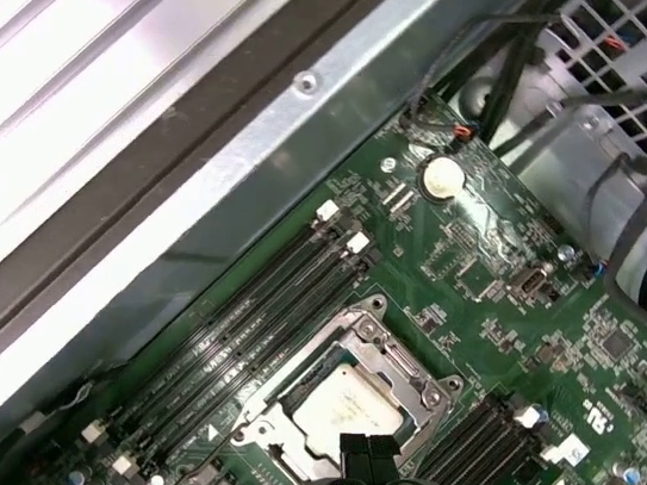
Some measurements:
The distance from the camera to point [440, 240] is 23.7 cm.
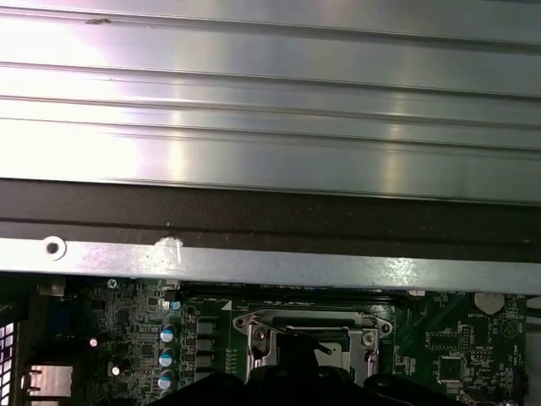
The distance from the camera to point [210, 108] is 24.2 cm.
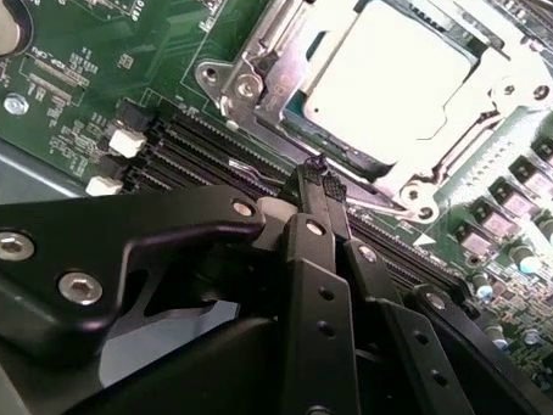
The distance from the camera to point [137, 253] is 8.7 cm.
